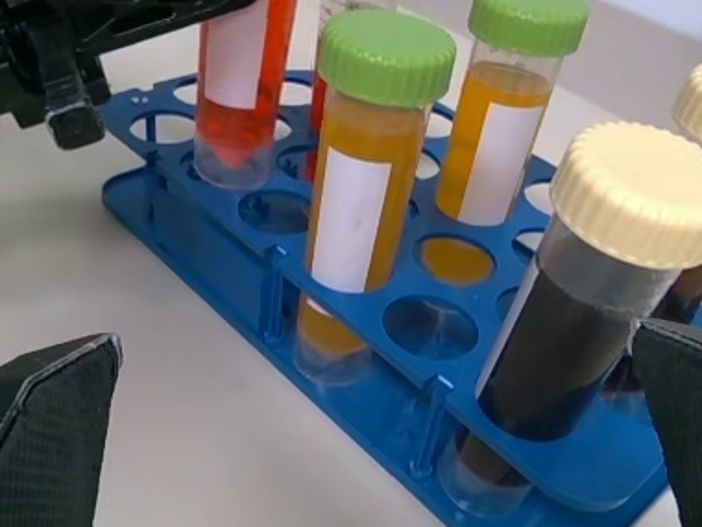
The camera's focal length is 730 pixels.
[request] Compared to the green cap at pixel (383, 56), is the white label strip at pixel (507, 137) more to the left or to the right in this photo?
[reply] right
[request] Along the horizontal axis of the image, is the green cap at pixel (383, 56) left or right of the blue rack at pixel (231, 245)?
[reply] right
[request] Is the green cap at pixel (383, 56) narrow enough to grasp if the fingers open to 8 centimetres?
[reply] yes
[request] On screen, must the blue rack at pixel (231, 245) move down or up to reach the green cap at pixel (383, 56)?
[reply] up
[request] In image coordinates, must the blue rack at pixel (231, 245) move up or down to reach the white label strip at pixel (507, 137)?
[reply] up
